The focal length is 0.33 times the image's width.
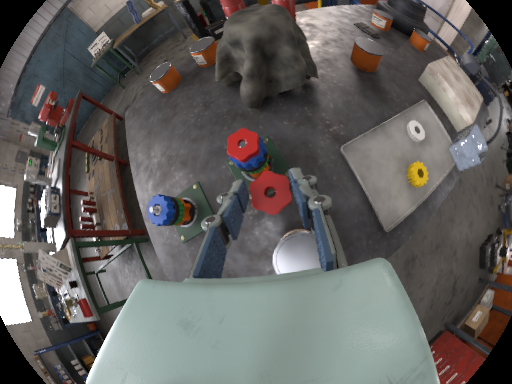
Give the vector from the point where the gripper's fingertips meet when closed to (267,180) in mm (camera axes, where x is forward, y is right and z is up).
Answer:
(20, 1, 13)

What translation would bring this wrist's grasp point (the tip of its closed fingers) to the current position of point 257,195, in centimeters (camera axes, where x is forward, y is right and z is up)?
(2.0, -1.0, -0.4)

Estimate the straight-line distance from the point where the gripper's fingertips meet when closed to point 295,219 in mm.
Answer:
185

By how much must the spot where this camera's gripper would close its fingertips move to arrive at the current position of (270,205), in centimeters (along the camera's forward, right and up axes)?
(1.6, 0.4, -1.4)

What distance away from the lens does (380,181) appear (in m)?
0.302

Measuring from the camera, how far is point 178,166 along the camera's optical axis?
0.410 m

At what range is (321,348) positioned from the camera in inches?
0.90

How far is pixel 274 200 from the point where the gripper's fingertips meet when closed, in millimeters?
20

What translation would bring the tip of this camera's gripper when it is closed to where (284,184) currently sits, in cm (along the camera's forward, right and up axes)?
(1.6, 1.9, 0.9)

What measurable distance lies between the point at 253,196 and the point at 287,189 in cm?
3.8

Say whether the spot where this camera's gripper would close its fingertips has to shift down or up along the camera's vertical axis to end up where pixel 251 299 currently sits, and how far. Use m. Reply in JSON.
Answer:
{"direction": "down", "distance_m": 0.029}

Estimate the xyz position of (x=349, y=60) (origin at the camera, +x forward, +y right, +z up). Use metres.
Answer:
(0.358, 0.285, 0.401)

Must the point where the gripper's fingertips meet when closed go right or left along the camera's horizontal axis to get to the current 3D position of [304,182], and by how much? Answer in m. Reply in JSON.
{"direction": "right", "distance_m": 0.028}

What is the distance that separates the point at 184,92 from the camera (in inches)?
17.86

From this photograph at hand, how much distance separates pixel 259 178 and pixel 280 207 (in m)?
0.040

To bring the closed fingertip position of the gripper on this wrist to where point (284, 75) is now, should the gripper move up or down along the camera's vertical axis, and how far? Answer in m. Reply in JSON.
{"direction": "up", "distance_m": 0.227}

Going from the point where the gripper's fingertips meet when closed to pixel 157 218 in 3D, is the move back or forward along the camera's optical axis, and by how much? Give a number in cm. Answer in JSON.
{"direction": "forward", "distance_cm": 9.8}

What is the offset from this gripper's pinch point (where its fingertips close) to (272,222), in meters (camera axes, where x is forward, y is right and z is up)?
(0.172, 0.021, -0.061)

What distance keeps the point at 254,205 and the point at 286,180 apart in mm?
45

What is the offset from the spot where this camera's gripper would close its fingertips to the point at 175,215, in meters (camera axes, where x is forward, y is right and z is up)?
(0.115, -0.158, -0.042)
